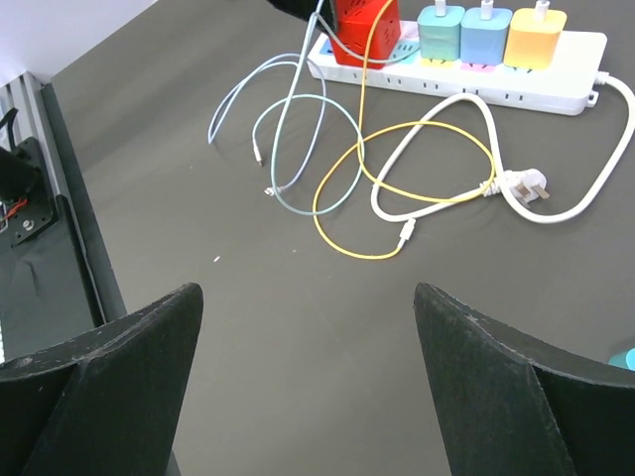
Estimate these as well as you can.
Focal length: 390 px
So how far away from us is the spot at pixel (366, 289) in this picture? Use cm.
From the viewpoint of this photo, the spot at pixel (366, 289) is 36.0 cm away.
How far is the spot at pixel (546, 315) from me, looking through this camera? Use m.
The distance between the lens and the spot at pixel (546, 315) is 0.307 m.
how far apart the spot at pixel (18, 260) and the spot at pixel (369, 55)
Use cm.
The actual distance between the spot at pixel (18, 260) and the spot at pixel (369, 55) is close to 51.3 cm.
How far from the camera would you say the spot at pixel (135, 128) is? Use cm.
The distance between the lens and the spot at pixel (135, 128) is 56.0 cm.
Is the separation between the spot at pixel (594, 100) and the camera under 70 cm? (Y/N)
Y
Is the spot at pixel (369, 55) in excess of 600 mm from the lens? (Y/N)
N
